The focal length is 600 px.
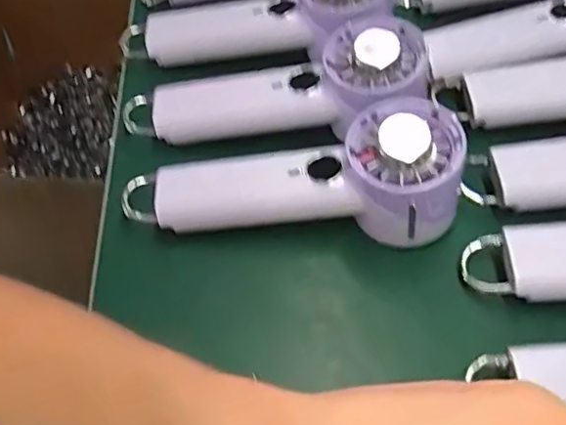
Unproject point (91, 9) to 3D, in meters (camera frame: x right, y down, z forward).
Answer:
(-0.336, -0.357, 1.032)

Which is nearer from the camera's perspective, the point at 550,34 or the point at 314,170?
the point at 314,170

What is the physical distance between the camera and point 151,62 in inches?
16.93

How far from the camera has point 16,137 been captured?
3.552ft

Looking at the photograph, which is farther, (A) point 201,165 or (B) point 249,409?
(A) point 201,165

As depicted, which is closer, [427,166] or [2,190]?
[427,166]

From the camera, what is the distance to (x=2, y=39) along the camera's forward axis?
3.528ft

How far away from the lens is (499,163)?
360mm

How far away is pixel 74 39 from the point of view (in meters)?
1.09

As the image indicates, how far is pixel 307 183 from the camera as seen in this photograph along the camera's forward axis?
33.9 centimetres

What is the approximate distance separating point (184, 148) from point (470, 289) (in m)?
0.20

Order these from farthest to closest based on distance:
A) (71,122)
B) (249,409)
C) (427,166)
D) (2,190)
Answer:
1. (71,122)
2. (2,190)
3. (427,166)
4. (249,409)

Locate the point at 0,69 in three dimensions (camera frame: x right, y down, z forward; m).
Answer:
(-0.549, -0.277, 1.141)

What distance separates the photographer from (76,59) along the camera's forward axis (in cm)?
113.3

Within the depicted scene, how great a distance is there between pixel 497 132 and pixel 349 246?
0.14 m

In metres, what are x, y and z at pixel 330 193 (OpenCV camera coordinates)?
(0.027, -0.011, 0.337)

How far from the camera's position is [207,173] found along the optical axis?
0.35 m

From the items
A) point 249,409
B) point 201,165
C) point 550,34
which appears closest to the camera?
point 249,409

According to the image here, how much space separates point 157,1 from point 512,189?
0.988ft

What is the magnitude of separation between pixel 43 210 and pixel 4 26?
1.598ft

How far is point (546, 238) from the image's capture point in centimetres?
33.3

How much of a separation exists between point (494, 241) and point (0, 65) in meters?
1.07

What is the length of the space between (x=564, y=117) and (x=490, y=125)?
0.158ft
